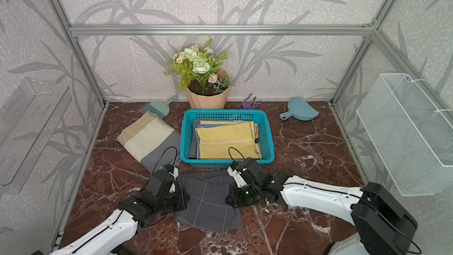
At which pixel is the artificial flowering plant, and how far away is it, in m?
(196, 67), 0.914 m
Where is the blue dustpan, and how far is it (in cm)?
(298, 108), 120.2 cm
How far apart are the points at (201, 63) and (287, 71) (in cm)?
46.7
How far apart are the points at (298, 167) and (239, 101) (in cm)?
42.7
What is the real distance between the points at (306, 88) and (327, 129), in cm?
23.4
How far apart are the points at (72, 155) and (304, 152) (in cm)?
98.0
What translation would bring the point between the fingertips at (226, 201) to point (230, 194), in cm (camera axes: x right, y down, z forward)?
0.8, -3.5, -3.6
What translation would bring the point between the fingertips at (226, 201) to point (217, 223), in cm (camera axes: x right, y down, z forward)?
-3.4, 6.0, -4.1
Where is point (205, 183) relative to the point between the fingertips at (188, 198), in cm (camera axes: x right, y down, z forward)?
5.9, -3.7, 6.5
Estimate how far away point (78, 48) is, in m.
1.007
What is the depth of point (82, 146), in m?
1.105
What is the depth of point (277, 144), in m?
1.070
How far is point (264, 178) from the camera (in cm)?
69.3
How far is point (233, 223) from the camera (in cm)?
80.7
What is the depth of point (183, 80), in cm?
97.8
